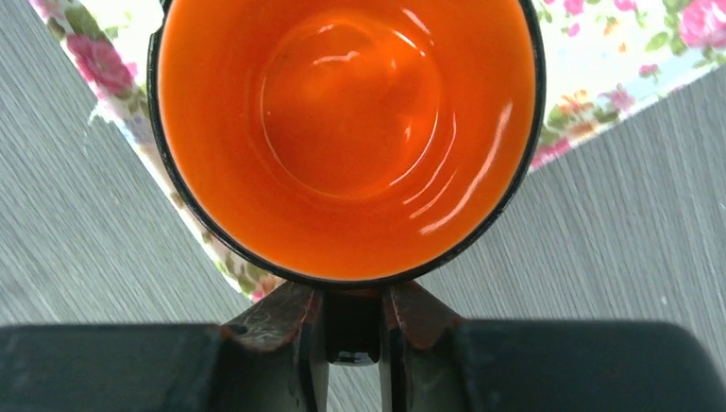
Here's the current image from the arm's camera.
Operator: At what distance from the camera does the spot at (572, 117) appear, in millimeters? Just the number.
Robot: 178
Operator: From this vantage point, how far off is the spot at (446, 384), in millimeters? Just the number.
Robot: 48
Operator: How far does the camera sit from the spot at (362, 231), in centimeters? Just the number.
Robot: 11.4
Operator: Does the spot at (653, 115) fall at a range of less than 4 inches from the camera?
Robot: No
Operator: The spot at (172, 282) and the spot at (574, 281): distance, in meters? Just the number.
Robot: 0.196
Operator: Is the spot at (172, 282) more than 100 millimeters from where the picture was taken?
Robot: Yes
